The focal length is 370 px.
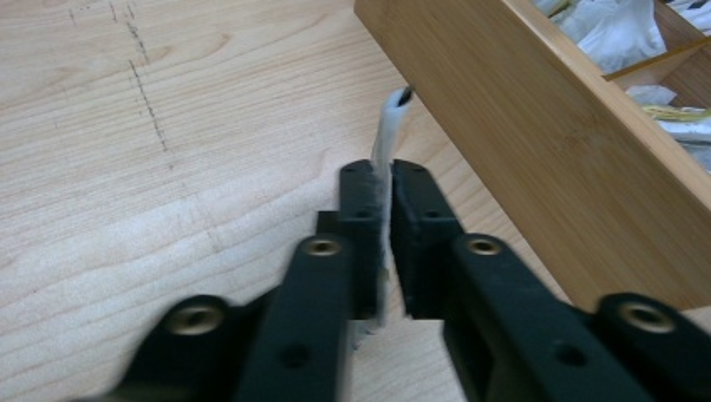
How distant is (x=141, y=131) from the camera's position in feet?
0.562

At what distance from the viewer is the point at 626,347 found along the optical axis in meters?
0.054

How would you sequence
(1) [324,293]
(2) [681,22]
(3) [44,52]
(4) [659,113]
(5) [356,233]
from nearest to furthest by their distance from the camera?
(1) [324,293] → (5) [356,233] → (4) [659,113] → (2) [681,22] → (3) [44,52]

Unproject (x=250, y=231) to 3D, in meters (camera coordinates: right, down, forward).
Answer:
(-0.045, 0.013, 0.156)

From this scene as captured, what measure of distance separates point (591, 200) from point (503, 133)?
0.046 metres

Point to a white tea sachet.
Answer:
(386, 141)

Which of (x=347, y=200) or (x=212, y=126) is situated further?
(x=212, y=126)

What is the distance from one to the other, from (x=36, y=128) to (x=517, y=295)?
0.206 m

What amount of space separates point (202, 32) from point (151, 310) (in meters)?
0.157

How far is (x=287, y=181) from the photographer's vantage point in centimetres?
17.1

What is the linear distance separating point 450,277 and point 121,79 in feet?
0.630

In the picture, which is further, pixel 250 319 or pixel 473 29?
pixel 473 29

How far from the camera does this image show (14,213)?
144 millimetres

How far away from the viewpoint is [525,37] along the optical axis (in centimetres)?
14.0

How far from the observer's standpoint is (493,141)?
0.173 metres

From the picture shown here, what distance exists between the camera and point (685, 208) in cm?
11.3

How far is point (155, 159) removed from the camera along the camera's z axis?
0.542ft

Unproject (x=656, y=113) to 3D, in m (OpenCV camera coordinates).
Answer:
(0.114, -0.034, 0.137)
